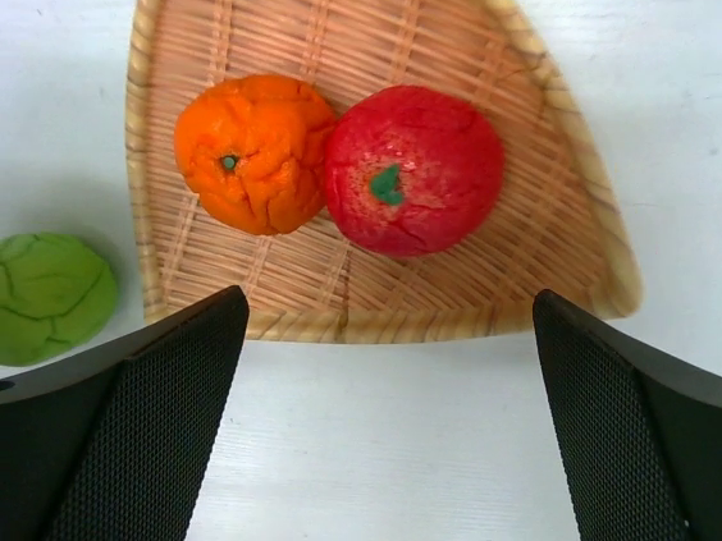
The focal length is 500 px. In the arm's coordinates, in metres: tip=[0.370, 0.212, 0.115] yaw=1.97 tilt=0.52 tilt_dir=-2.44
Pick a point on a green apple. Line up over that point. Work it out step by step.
Green apple: pixel (49, 294)
Where the gripper would land: (407, 255)
Error right in the image ≈ -0.182 m
Error up in the image ≈ -0.045 m
Image right, in the arm's axes = (cos(yaw), sin(yaw)) = (cos(1.97), sin(1.97)) = (-0.389, 0.921)
Image up, in the arm's axes = (-sin(yaw), cos(yaw)) = (-0.921, -0.389)
Move = error right · image right + error up · image up = -0.182 · (-0.389, 0.921) + (-0.045) · (-0.921, -0.389) = (0.112, -0.150) m
New position = tip + move = (0.370, 0.212) + (0.112, -0.150) = (0.482, 0.062) m
Length of the move = √(0.112² + (-0.150)²) = 0.187 m
Lined up before moving (within 0.02 m)? 0.187 ≥ 0.02, so no
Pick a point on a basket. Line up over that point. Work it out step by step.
Basket: pixel (589, 221)
Where the gripper would land: (407, 255)
Error right in the image ≈ 0.064 m
Error up in the image ≈ 0.010 m
Image right, in the arm's axes = (cos(yaw), sin(yaw)) = (cos(1.97), sin(1.97)) = (-0.389, 0.921)
Image up, in the arm's axes = (-sin(yaw), cos(yaw)) = (-0.921, -0.389)
Move = error right · image right + error up · image up = 0.064 · (-0.389, 0.921) + 0.010 · (-0.921, -0.389) = (-0.034, 0.055) m
New position = tip + move = (0.370, 0.212) + (-0.034, 0.055) = (0.336, 0.267) m
Length of the move = √((-0.034)² + 0.055²) = 0.065 m
Lined up before moving (within 0.02 m)? 0.065 ≥ 0.02, so no
